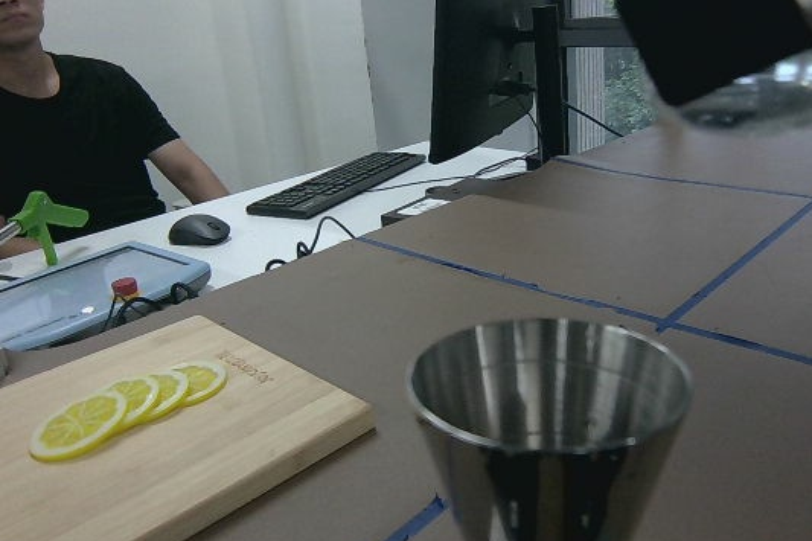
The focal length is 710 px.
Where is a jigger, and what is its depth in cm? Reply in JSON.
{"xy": [550, 416], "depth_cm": 15.3}
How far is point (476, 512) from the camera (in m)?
0.117
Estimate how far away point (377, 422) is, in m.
0.471
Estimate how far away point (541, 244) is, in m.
0.778
